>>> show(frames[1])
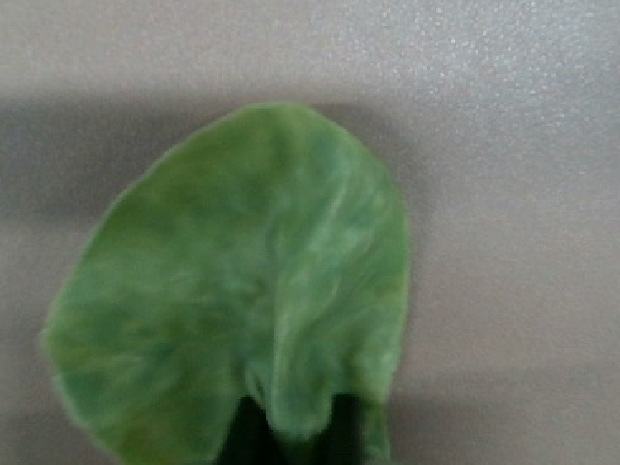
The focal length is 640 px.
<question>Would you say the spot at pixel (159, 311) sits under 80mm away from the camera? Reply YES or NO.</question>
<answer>NO.</answer>
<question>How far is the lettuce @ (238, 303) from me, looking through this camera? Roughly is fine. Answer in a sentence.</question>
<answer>From the viewpoint of this photo, the lettuce @ (238, 303) is 135mm away.</answer>
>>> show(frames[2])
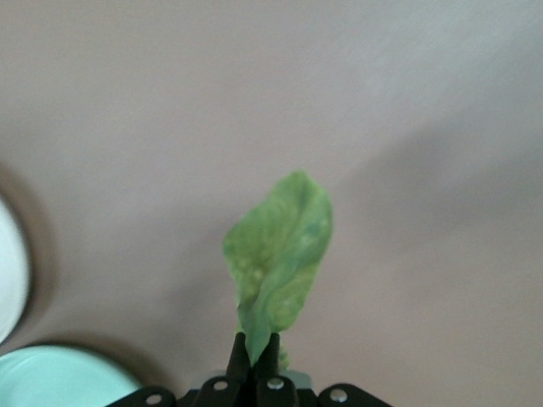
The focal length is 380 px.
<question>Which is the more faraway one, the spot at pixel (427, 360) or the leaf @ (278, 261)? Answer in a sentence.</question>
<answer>Depth comparison of the spot at pixel (427, 360) and the leaf @ (278, 261): the farther is the spot at pixel (427, 360).</answer>
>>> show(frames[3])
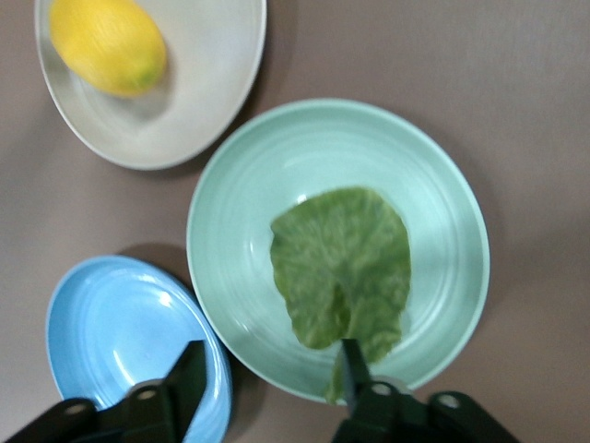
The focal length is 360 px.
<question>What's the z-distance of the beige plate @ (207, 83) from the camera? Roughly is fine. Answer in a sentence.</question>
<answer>The camera sees the beige plate @ (207, 83) at a depth of 256mm.</answer>
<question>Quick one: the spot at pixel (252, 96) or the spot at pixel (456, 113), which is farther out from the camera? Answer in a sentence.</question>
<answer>Of the spot at pixel (456, 113) and the spot at pixel (252, 96), the more distant from the viewpoint is the spot at pixel (252, 96).</answer>
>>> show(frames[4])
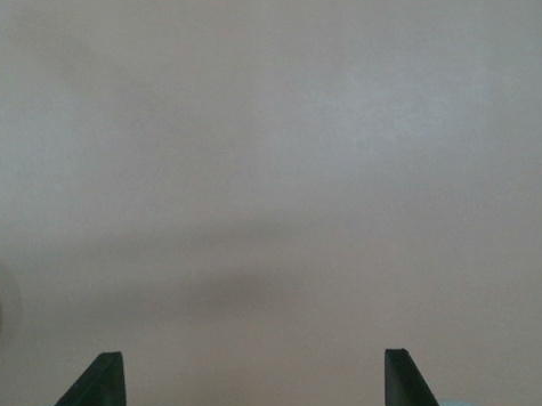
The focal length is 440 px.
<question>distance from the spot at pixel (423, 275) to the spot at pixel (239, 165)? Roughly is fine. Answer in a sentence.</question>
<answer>The real-world distance between the spot at pixel (423, 275) and the spot at pixel (239, 165) is approximately 315mm.</answer>
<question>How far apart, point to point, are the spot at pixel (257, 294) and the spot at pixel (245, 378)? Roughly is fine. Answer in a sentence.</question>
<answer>The distance of the spot at pixel (257, 294) from the spot at pixel (245, 378) is about 132mm.</answer>
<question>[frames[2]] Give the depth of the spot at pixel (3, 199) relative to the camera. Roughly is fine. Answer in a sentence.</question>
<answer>The camera is separated from the spot at pixel (3, 199) by 338mm.</answer>
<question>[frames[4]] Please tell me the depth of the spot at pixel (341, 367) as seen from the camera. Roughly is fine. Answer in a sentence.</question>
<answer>Measured from the camera, the spot at pixel (341, 367) is 665mm away.</answer>
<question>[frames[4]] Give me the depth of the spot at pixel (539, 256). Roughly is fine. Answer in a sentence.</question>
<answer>The image puts the spot at pixel (539, 256) at a depth of 620mm.</answer>
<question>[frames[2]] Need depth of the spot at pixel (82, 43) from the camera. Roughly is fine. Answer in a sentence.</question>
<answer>The distance between the camera and the spot at pixel (82, 43) comes out to 310mm.</answer>
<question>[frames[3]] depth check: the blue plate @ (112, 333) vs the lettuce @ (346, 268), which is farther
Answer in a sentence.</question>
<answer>Out of the blue plate @ (112, 333) and the lettuce @ (346, 268), the one further from the camera is the blue plate.</answer>
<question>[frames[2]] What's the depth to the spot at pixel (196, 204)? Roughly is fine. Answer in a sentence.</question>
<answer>The spot at pixel (196, 204) lies at roughly 321mm from the camera.</answer>
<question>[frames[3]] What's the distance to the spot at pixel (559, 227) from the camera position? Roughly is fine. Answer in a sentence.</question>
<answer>The spot at pixel (559, 227) sits 204mm from the camera.</answer>
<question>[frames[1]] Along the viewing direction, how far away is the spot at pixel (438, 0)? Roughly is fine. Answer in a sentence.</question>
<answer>The spot at pixel (438, 0) lies at roughly 134mm from the camera.</answer>
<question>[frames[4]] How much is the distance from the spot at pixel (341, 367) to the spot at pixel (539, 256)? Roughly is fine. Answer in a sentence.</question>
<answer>The segment joining the spot at pixel (341, 367) and the spot at pixel (539, 256) has a length of 331mm.</answer>
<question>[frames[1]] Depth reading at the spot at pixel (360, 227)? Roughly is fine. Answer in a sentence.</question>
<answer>The z-distance from the camera to the spot at pixel (360, 227) is 131mm.</answer>
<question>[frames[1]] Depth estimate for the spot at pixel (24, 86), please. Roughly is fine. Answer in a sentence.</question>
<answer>The distance from the camera to the spot at pixel (24, 86) is 140mm.</answer>
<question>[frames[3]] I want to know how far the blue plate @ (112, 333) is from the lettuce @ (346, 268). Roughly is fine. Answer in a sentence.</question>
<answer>The lettuce @ (346, 268) lies at a distance from the blue plate @ (112, 333) of about 237mm.</answer>
